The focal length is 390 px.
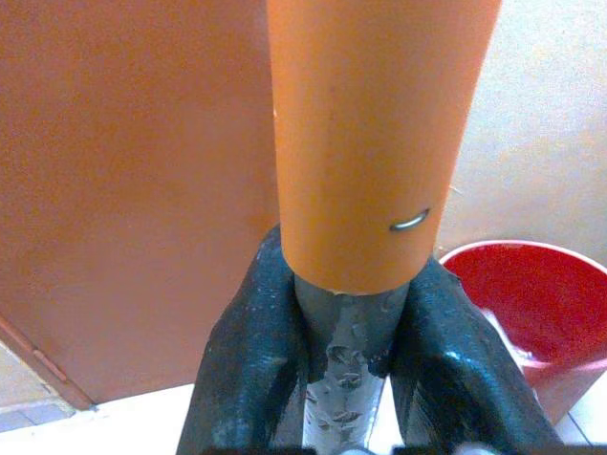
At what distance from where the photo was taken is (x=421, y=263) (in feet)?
0.21

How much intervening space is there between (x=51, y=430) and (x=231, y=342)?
43.68 inches

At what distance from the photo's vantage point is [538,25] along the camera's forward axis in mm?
521

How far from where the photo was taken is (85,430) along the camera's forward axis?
891mm

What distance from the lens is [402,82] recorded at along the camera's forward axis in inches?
1.91

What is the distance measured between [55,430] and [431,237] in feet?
3.70

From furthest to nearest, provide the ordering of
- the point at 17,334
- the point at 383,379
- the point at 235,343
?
the point at 17,334 > the point at 383,379 > the point at 235,343

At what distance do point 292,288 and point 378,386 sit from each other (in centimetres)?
3.3

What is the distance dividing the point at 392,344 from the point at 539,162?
0.75 meters

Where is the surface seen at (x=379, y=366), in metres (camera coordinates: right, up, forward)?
(0.015, -0.027, 0.075)

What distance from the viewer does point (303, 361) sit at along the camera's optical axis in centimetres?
6.8

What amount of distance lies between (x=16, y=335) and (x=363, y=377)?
895 millimetres

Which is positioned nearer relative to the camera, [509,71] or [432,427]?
[432,427]

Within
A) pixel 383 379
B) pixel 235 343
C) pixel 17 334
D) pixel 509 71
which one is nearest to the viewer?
pixel 235 343

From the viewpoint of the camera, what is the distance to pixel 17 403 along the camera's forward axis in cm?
84.1

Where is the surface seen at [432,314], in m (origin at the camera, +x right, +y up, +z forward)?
(0.021, -0.014, 0.064)

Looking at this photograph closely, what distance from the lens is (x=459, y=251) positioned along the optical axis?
2.264 feet

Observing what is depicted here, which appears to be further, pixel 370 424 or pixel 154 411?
pixel 154 411

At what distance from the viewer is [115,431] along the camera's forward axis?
0.88 meters

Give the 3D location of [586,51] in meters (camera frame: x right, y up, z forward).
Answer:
(0.413, 0.258, 0.559)

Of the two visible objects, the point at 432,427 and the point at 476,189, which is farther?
the point at 476,189

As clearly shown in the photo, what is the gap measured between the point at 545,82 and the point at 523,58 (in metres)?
0.07

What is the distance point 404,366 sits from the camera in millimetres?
69
